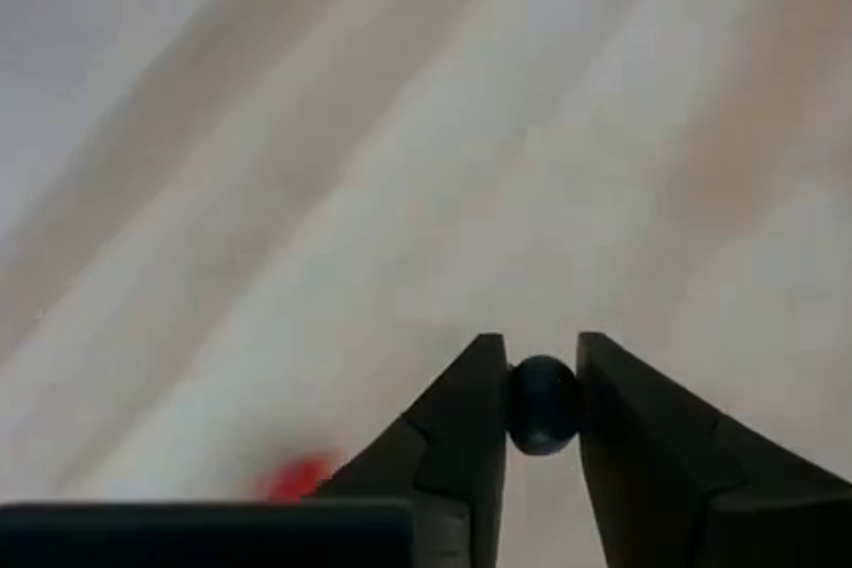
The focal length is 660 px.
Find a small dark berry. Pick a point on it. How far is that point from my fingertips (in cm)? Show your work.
Where the fingertips would meet: pixel (552, 371), depth ≈ 10.9 cm
Small dark berry: pixel (544, 405), depth ≈ 9.9 cm
Forward = object depth - fingertip depth = 9.9 - 10.9 = -1.0 cm
Right of the fingertips ≈ -0.2 cm
Down from the fingertips ≈ 0.4 cm
Straight-line distance = sqrt(forward^2 + right^2 + down^2) = sqrt((-1.0)^2 + (-0.2)^2 + 0.4^2) = 1.1 cm
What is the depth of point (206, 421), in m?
0.203
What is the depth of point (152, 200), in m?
0.215
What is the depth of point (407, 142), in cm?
23.2
